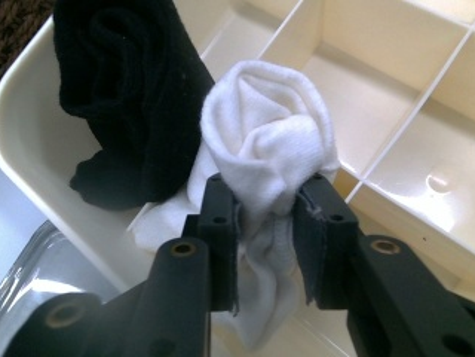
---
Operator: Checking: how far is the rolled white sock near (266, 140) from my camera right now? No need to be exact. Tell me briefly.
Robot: The depth is 89 mm.
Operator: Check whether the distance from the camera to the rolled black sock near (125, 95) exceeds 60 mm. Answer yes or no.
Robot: Yes.
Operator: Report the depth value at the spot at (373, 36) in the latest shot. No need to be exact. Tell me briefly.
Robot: About 140 mm.
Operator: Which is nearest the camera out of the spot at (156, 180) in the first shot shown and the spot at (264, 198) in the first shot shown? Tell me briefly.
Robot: It's the spot at (264, 198) in the first shot shown.
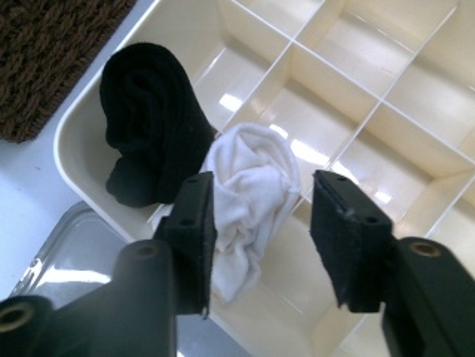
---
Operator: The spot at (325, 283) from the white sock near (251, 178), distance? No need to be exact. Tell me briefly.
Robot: roughly 107 mm
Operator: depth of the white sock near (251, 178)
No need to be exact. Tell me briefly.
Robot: Approximately 137 mm.
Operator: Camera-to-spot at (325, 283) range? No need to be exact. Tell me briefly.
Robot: 205 mm.
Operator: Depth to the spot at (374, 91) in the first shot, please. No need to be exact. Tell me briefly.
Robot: Its depth is about 157 mm.
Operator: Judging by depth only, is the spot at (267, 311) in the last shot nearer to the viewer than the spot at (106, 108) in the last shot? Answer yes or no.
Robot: No.
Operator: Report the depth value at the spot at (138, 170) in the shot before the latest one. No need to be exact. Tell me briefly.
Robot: I'd estimate 121 mm.
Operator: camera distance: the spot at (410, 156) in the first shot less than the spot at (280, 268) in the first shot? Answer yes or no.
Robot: No.
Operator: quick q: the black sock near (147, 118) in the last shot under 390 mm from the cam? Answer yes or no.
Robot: Yes.
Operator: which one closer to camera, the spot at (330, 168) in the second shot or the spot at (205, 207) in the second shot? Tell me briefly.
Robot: Should be the spot at (205, 207) in the second shot.
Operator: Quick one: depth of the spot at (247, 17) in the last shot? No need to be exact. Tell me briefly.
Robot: 187 mm from the camera.
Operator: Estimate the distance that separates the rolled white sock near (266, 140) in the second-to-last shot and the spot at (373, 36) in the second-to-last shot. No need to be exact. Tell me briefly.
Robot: About 89 mm.
